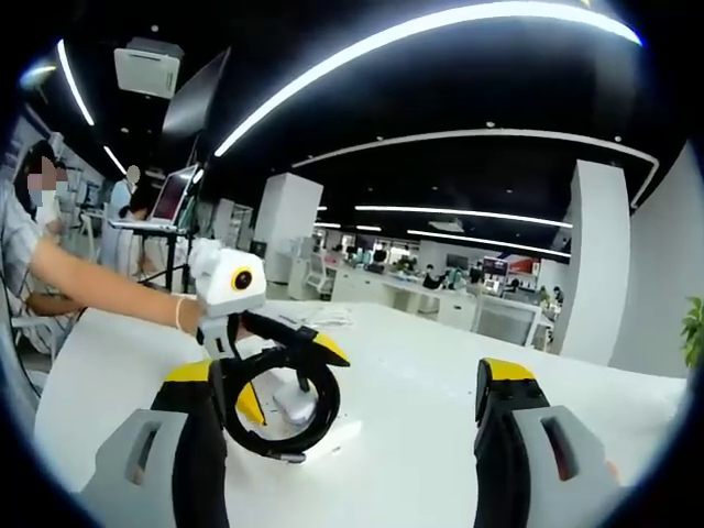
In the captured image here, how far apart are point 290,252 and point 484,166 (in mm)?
3858

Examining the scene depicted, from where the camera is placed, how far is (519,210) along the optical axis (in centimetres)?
351.6

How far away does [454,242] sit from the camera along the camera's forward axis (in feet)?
16.538

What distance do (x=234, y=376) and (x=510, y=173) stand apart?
12.619 feet

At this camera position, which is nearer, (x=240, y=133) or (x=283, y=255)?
(x=240, y=133)

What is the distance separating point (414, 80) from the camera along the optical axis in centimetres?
177.8

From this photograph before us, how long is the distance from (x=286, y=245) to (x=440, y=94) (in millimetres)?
3851

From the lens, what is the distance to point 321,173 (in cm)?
481.2

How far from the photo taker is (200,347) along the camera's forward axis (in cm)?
33.5

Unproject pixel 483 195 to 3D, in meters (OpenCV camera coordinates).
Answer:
(2.446, -1.249, 3.633)

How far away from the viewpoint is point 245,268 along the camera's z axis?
23.7 centimetres

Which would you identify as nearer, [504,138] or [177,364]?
[177,364]

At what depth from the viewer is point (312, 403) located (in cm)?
17.1

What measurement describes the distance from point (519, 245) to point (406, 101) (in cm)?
417.1

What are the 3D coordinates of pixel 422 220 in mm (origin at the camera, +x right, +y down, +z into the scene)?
(1646, -966, 5014)

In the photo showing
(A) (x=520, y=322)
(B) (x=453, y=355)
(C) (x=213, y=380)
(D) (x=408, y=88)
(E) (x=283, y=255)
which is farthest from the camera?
(E) (x=283, y=255)

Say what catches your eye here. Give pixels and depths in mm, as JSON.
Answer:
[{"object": "laptop", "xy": [176, 198], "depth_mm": 690}, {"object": "charger", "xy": [293, 405], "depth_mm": 165}]

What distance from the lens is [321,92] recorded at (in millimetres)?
2311
